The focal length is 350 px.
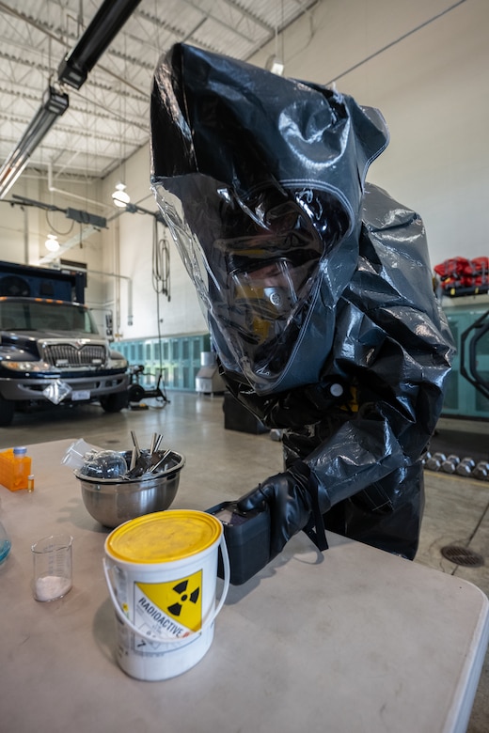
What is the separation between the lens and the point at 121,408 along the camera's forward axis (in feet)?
16.9

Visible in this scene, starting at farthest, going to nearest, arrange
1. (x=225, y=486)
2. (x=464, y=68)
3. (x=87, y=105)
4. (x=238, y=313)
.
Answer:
(x=87, y=105), (x=464, y=68), (x=225, y=486), (x=238, y=313)

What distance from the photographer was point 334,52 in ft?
17.1

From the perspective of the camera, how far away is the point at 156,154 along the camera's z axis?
720mm

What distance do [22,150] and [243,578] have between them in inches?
317

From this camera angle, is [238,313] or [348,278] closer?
[348,278]

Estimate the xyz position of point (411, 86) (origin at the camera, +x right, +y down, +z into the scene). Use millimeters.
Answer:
(2180, -3654, 4543)

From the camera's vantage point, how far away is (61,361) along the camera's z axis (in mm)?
3973

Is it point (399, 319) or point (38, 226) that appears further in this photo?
point (38, 226)

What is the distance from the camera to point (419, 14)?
14.3ft

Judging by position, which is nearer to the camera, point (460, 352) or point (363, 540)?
point (363, 540)

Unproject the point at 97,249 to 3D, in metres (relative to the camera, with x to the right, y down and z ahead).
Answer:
(-5.08, -4.04, 12.02)

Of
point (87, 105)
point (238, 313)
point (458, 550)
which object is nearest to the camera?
point (238, 313)

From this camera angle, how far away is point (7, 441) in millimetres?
3318

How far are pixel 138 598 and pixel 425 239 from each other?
1.10m

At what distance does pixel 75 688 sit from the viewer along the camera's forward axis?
38 centimetres

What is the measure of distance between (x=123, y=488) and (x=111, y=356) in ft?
13.9

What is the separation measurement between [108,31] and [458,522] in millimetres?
5279

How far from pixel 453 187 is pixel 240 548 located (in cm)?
517

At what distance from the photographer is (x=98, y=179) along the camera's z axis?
11445 millimetres

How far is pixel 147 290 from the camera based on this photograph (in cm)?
1005

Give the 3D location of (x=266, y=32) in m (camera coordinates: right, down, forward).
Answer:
(0.37, -5.63, 5.86)

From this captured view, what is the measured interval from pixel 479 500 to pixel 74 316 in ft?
16.1
